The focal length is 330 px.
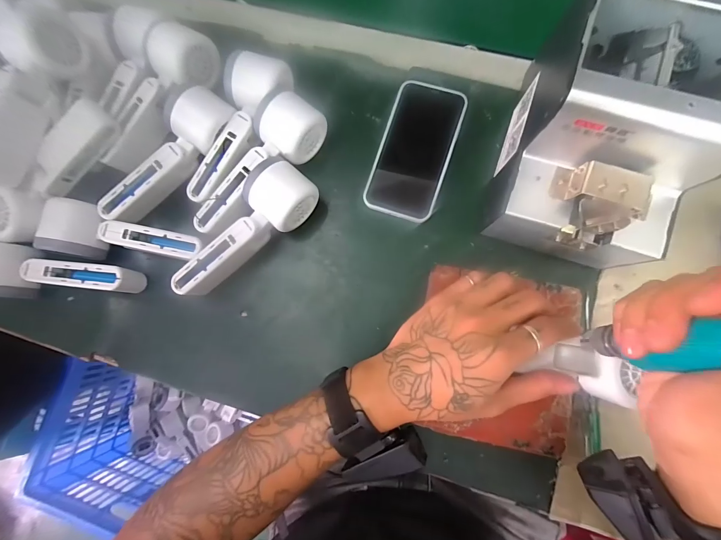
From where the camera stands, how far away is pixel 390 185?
348 mm

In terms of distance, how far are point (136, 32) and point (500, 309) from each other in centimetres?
44.6

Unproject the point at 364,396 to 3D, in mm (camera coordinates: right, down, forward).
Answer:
(3, 99, 259)

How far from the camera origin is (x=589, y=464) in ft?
0.77

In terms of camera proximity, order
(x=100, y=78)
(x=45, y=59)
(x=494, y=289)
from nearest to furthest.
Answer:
(x=494, y=289) < (x=45, y=59) < (x=100, y=78)

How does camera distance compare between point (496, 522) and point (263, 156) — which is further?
point (496, 522)

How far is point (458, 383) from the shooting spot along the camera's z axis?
236mm

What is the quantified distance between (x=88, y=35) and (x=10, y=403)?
598 millimetres

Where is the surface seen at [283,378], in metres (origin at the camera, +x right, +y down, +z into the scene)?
(-0.079, 0.112, 0.340)

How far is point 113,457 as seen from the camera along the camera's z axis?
0.81 m

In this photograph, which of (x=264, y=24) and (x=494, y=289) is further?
(x=264, y=24)

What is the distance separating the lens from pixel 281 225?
31.9 cm

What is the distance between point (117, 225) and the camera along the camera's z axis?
327 mm

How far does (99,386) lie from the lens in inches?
28.70

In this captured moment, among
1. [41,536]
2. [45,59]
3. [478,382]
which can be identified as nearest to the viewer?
[478,382]

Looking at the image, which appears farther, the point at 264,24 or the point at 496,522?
the point at 496,522

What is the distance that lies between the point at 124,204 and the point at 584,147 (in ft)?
1.36

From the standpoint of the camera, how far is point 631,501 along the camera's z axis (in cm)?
21.2

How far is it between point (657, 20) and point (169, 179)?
0.41m

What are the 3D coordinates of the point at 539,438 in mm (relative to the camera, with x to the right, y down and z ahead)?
(150, 141, 278)

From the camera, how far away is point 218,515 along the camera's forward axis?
0.25 meters

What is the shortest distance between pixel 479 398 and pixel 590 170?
0.605ft

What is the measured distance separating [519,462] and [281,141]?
385mm
